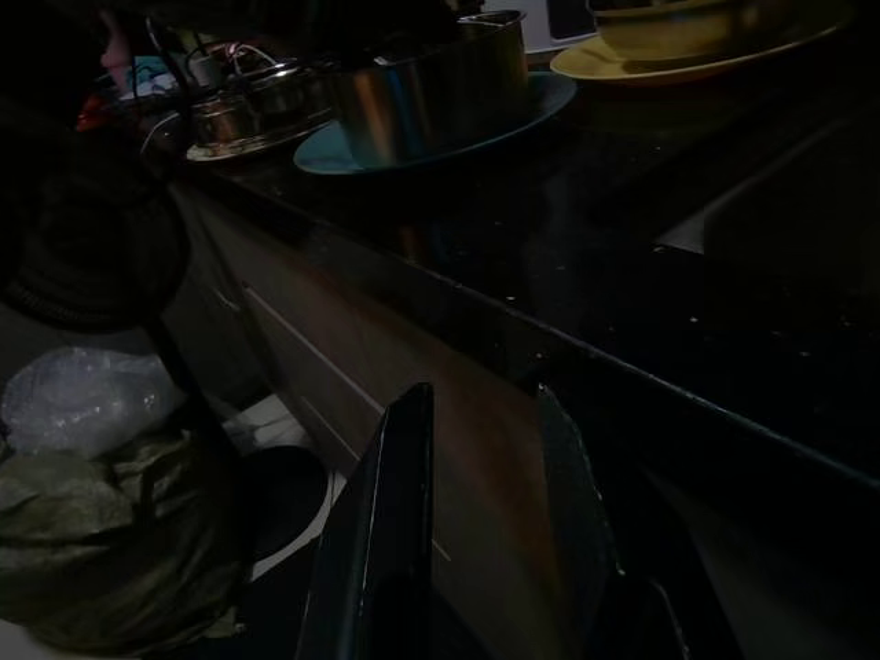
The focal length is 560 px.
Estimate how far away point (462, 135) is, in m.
0.36
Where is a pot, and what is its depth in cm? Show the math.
Position in the image: (465, 81)
Edges: (343, 128), (524, 58)
Apparent size = √((524 − 343)² + (128 − 58)²) = 194 px
Real size ≈ 13.0 cm
Distance from the camera = focal length × real size / apparent size = 560 × 13.0 / 194 = 37.5 cm
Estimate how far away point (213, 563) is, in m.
1.02
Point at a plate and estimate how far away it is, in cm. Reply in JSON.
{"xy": [325, 154], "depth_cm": 44.0}
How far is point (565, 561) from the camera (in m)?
0.08
